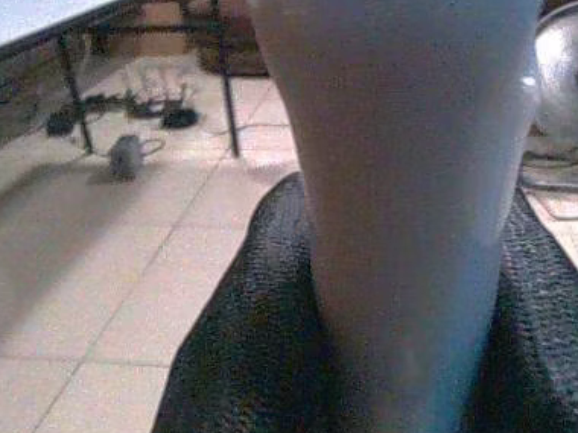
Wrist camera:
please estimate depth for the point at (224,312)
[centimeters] 6.6 centimeters
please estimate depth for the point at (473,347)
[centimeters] 6.2 centimeters
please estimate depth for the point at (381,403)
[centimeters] 6.5 centimeters
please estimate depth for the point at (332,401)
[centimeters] 6.8 centimeters
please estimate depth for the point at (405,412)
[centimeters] 6.5 centimeters
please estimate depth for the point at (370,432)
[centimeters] 6.8 centimeters
